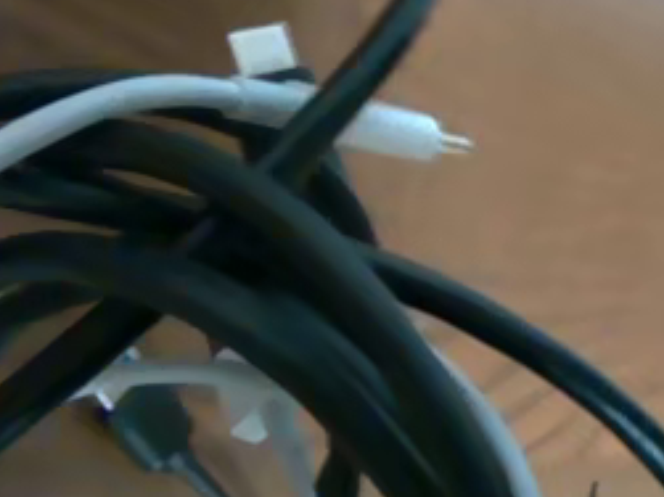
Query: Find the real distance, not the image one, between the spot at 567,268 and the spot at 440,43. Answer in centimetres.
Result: 13.3 centimetres
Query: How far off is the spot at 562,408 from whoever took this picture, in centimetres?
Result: 37.1 centimetres
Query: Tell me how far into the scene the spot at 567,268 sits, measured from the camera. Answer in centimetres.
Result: 34.2 centimetres
